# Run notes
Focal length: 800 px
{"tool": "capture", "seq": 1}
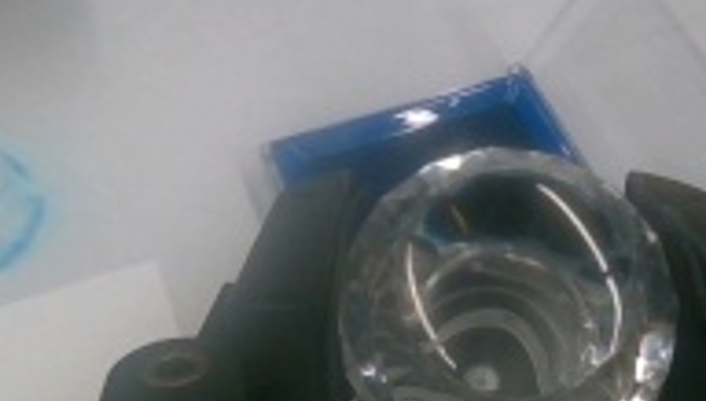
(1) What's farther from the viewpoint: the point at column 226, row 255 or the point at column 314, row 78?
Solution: The point at column 314, row 78
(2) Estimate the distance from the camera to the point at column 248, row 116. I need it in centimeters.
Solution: About 25.5 cm
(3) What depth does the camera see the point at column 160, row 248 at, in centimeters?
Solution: About 23.0 cm
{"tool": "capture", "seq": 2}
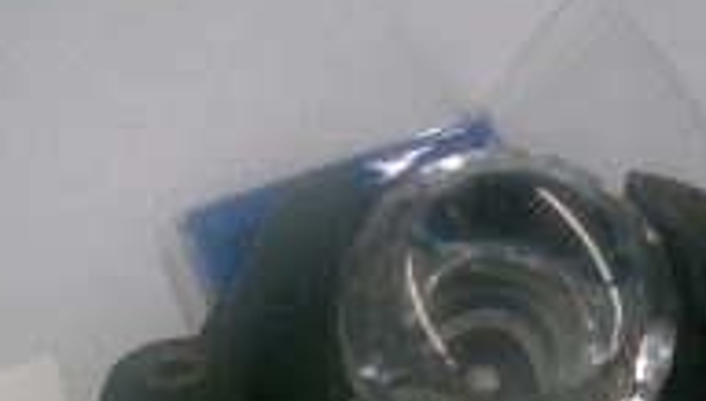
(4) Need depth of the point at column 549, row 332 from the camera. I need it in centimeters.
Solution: About 8.6 cm
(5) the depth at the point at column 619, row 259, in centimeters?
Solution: About 8.5 cm
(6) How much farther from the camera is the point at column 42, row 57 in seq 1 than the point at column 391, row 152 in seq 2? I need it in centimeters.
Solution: 5.1 cm
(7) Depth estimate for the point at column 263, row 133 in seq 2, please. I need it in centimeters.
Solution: About 23.0 cm
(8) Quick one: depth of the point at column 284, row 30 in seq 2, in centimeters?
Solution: About 25.0 cm
